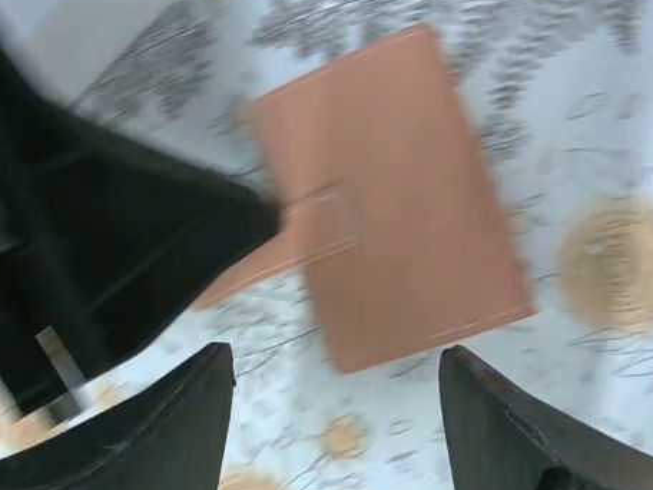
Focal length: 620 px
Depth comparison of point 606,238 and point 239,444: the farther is point 239,444.
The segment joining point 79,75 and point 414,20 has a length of 12.7 centimeters.
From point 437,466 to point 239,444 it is 7.9 centimeters.
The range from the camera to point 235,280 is 24.3 centimeters.
